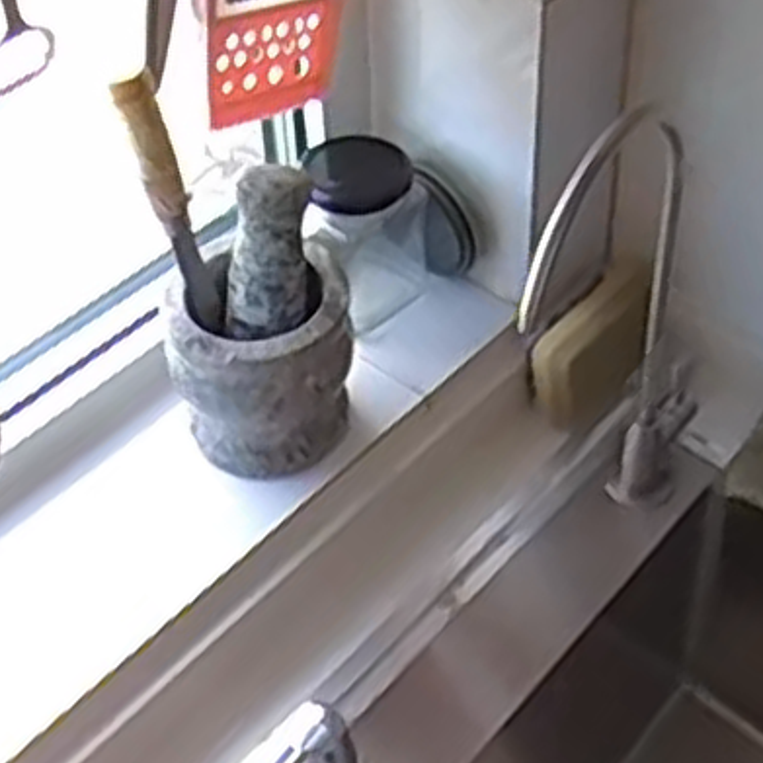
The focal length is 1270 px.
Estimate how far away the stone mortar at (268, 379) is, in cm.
72.7
